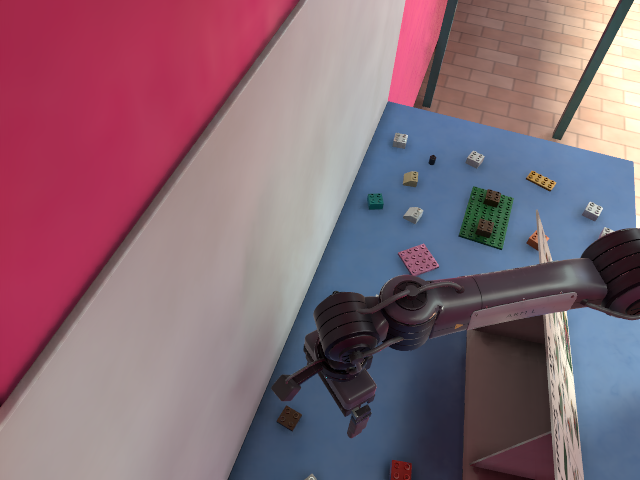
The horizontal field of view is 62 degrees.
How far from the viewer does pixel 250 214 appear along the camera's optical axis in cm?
56.7

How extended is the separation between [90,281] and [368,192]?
0.950 metres

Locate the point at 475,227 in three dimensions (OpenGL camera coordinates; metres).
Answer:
(0.342, 0.027, -1.176)

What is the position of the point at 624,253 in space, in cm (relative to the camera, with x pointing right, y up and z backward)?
(36.1, -1.6, -63.5)

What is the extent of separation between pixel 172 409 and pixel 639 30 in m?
3.575

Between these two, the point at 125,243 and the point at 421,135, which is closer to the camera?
the point at 125,243

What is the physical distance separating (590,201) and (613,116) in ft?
5.454

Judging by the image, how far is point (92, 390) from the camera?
0.350m

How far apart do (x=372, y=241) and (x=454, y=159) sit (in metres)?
0.343

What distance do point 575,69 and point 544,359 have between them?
2.369 meters

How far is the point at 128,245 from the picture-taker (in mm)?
344

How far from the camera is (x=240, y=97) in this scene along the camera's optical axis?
44.9 cm

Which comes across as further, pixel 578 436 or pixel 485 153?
pixel 485 153

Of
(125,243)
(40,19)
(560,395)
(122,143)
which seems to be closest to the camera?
(40,19)

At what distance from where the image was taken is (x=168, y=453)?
1.747 feet

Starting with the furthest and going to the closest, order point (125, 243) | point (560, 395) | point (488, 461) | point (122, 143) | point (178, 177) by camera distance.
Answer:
point (488, 461), point (560, 395), point (178, 177), point (125, 243), point (122, 143)

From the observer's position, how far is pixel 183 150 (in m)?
0.399

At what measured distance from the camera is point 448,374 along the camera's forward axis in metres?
0.966

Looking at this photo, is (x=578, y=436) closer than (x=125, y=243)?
No

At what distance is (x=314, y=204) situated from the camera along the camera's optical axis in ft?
2.902

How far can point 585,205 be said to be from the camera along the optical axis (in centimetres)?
124.2

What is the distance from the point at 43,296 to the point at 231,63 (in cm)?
24.1

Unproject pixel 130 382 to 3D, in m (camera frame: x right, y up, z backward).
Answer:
(-0.142, -0.107, -0.401)
